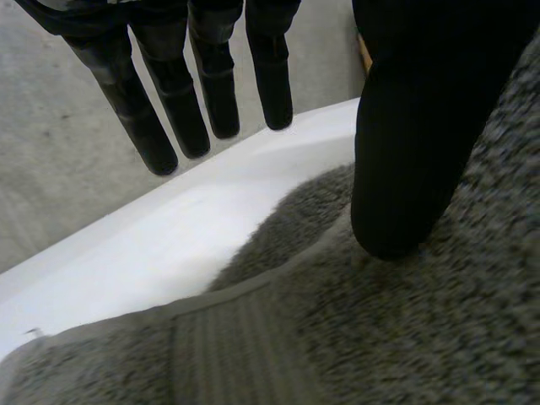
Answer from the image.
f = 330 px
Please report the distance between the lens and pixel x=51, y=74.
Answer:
50.4 cm
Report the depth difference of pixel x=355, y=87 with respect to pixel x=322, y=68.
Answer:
16.5 cm
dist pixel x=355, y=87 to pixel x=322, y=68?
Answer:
22.2 cm
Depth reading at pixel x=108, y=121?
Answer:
56.5 cm
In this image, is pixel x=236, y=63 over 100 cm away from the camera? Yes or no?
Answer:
no
